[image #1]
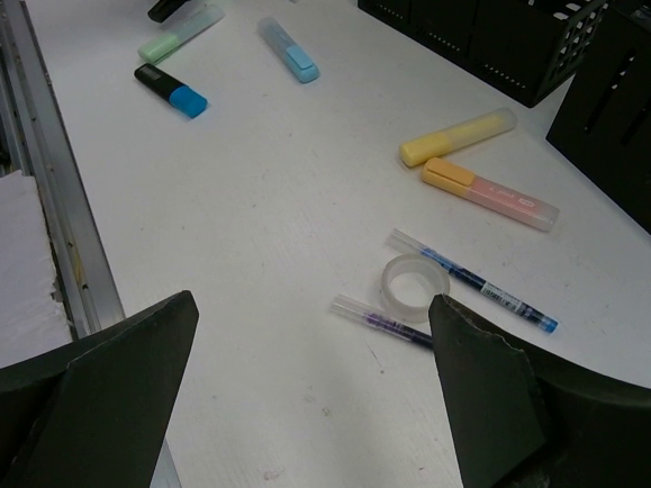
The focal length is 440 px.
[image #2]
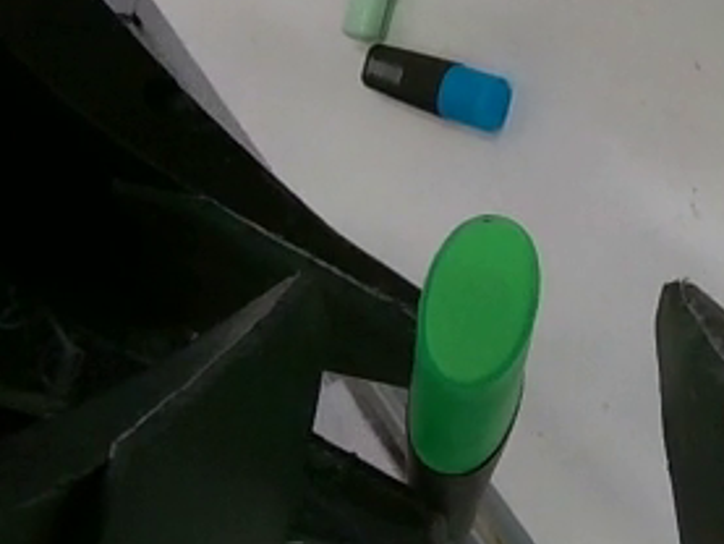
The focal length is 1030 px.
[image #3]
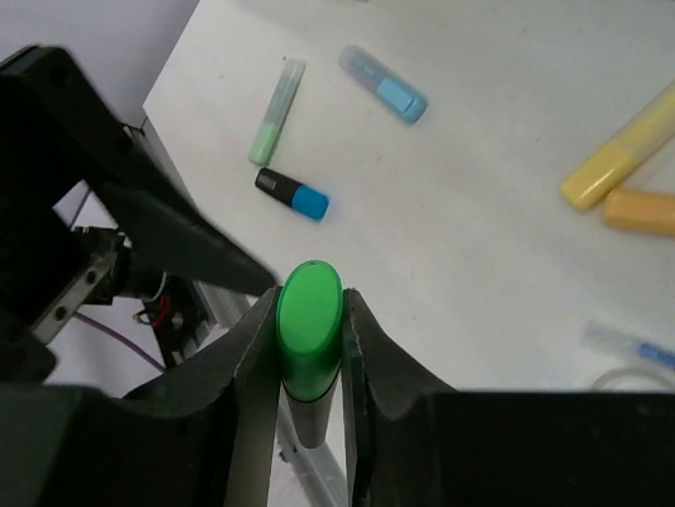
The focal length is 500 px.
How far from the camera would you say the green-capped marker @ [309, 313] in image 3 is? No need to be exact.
122 millimetres
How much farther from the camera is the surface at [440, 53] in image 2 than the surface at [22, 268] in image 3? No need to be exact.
323 millimetres
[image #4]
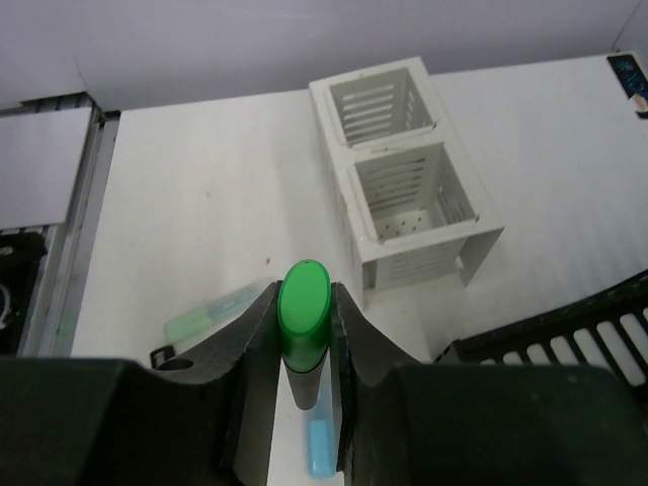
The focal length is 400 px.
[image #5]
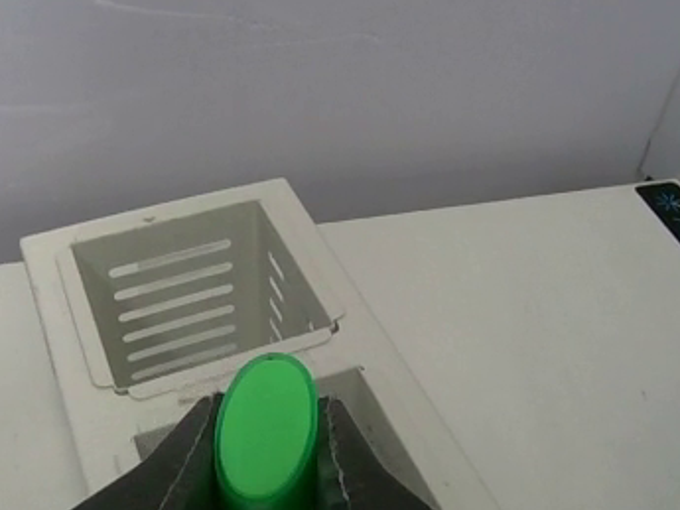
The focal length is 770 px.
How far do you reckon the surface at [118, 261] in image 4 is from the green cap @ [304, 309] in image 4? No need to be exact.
399 millimetres
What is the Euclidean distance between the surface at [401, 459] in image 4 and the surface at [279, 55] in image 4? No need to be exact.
572 millimetres
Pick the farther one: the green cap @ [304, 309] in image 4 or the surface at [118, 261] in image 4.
the surface at [118, 261] in image 4
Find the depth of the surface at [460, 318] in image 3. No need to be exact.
362 millimetres
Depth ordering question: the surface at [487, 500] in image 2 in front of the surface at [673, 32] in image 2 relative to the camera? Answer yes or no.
no
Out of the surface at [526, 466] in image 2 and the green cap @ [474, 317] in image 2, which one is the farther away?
the surface at [526, 466] in image 2
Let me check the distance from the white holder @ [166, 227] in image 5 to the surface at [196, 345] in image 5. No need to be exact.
71 millimetres
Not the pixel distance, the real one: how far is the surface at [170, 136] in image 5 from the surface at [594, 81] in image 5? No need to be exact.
282 millimetres
